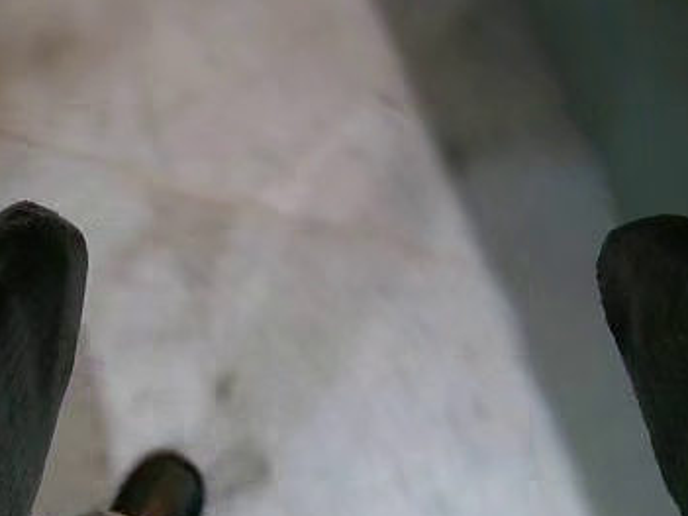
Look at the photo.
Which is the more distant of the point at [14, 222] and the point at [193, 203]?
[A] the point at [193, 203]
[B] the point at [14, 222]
A
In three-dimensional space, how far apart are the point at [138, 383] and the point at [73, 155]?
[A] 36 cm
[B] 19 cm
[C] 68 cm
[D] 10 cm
B
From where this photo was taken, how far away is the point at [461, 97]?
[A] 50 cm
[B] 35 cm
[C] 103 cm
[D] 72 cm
D
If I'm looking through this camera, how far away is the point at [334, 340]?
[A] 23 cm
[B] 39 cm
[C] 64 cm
C
